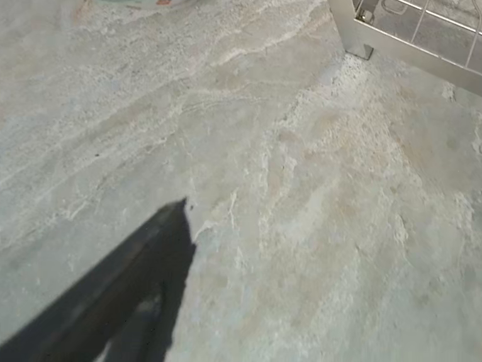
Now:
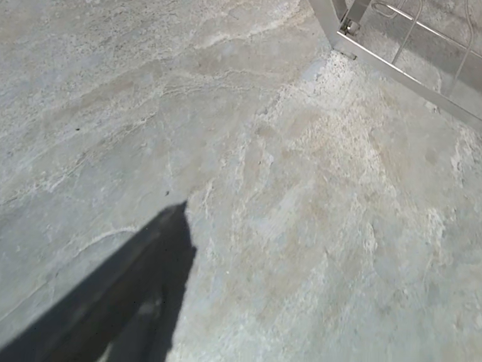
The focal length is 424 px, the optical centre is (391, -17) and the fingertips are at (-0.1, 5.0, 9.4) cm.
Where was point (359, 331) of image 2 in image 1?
[398, 324]
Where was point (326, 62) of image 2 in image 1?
[341, 65]
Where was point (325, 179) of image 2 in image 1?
[349, 176]
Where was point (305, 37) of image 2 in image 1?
[318, 44]
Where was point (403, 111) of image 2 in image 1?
[420, 103]
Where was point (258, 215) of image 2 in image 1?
[285, 219]
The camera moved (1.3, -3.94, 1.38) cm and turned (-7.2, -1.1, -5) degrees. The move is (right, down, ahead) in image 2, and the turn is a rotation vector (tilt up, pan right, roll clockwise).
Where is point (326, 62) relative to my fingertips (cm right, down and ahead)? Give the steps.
In image 1: (341, 65)
Lens distortion: small
Without the rotation = (341, 65) rotated by (7.2, 1.1, 5) degrees = (345, 6)
Disparity in y = 6 - 62 = -56 px
Pixels from centre = 6 - (-17) = 23 px
Depth = (focal length * move down - pixels from centre * move ahead) / disparity = (424 * (-3.94) - 23 * 1.38) / (-56) = (-1670.56 - 31.74) / (-56) = -1702.3 / (-56) = 30.4 cm
Right of the camera: about -4.6 cm
Down from the camera: about 5.3 cm
From the fingertips = (right, down, depth) - fingertips = (-4.6, 5.3, 30.4) - (-0.1, 5.0, 9.4) = (-4.5, 0.3, 21.0) cm
Between the fingers? no
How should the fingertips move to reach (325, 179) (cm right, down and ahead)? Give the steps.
In image 1: (349, 176)
Lens distortion: small
Without the rotation = (349, 176) rotated by (7.2, 1.1, 5) degrees = (345, 111)
Disparity in y = 111 - 179 = -68 px
Pixels from centre = 111 - (-17) = 128 px
Depth = (focal length * move down - pixels from centre * move ahead) / disparity = (424 * (-3.94) - 128 * 1.38) / (-68) = (-1670.56 - 176.64) / (-68) = -1847.2 / (-68) = 27.2 cm
Right of the camera: about -4.2 cm
Down from the camera: about 11.7 cm
From the fingertips = (right, down, depth) - fingertips = (-4.2, 11.7, 27.2) - (-0.1, 5.0, 9.4) = (-4.1, 6.7, 17.8) cm
Between the fingers? no
